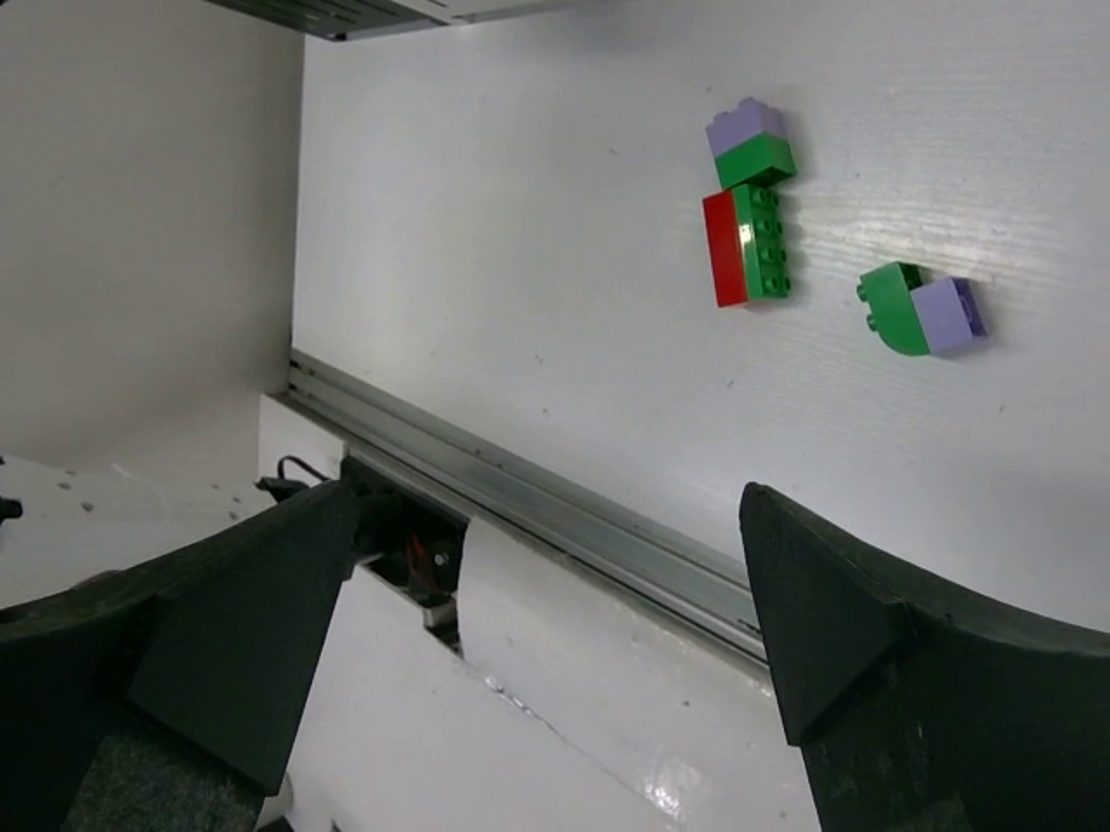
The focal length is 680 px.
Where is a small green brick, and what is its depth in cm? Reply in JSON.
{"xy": [760, 163], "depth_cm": 36.1}
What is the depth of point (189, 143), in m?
0.696
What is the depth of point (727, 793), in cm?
44.9
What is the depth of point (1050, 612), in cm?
32.1
